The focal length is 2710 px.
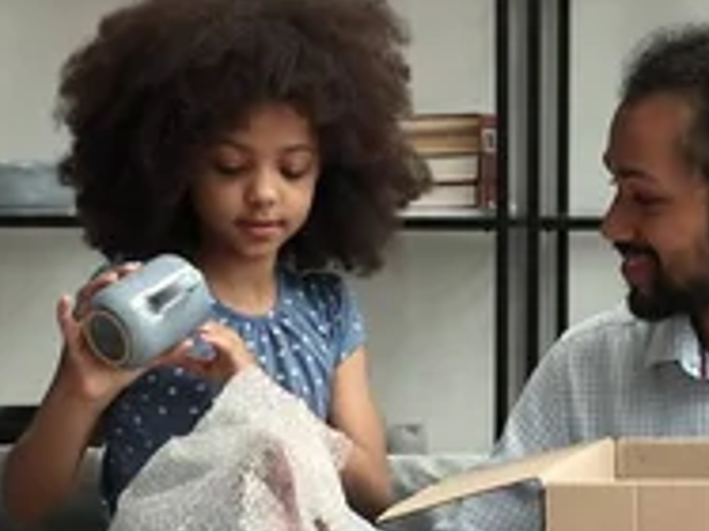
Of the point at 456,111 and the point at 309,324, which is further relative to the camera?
the point at 456,111

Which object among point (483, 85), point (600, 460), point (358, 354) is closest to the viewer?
point (600, 460)

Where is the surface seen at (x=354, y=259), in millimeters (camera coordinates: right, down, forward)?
(0, -6, 2643)

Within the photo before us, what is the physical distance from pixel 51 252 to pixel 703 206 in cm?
284

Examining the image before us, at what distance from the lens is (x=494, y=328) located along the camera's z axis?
15.8 ft

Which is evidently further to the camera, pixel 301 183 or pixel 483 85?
pixel 483 85

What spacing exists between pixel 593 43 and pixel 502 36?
16.0 inches

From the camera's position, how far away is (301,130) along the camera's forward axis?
249 cm

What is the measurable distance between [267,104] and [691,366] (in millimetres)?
452

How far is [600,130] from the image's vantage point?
4.87m

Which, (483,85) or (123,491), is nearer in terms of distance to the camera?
(123,491)

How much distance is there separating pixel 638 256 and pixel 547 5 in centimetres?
252

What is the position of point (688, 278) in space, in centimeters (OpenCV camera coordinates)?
(29, 1, 236)

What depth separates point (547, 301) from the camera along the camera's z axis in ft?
16.1

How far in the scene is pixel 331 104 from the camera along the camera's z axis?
2.50 metres

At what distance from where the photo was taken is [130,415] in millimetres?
2469

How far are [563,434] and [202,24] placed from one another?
0.50 meters

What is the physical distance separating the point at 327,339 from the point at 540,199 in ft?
7.06

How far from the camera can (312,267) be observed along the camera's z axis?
2629 mm

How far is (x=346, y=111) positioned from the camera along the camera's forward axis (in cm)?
252

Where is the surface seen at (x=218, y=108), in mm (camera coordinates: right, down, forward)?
(-122, -141, 2458)

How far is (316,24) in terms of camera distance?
255cm

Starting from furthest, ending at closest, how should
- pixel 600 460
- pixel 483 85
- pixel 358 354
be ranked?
pixel 483 85, pixel 358 354, pixel 600 460
